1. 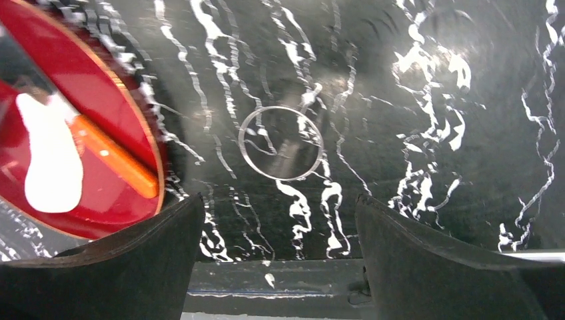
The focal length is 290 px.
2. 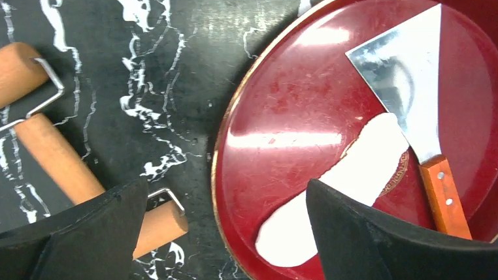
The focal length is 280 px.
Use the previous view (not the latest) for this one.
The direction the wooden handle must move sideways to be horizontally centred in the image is right.
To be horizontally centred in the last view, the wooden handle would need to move left.
